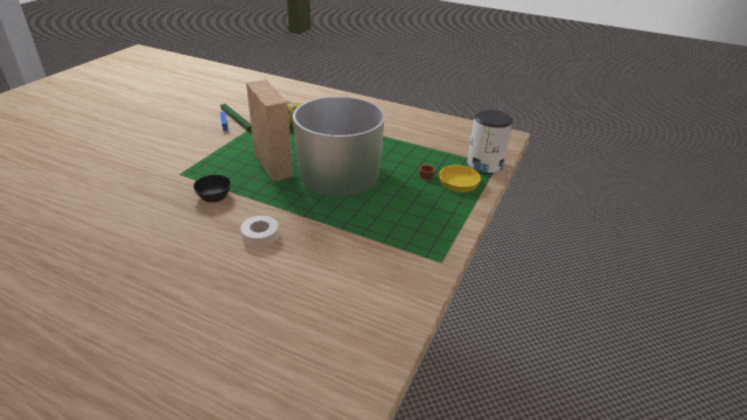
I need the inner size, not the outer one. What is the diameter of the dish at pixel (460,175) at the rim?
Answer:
Around 7.6 centimeters
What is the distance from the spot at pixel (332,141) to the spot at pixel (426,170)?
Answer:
Around 23.5 centimeters
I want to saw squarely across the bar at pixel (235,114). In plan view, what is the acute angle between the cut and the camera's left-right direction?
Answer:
Around 40 degrees
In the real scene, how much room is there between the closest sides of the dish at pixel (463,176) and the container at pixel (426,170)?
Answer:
Around 1.1 centimeters
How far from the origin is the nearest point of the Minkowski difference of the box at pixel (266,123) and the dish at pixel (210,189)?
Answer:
Around 7.9 centimeters
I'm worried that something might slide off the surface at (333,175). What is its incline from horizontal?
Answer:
Around 86 degrees
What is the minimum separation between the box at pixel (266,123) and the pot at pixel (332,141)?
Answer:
Around 0.8 centimeters
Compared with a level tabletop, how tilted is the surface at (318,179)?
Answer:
Around 86 degrees
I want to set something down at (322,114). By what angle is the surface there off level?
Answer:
Around 88 degrees
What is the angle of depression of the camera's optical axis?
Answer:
Around 36 degrees
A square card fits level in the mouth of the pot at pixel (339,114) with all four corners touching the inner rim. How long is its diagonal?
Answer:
Around 16.1 centimeters
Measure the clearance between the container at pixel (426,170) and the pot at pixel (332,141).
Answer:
Around 7.9 centimeters
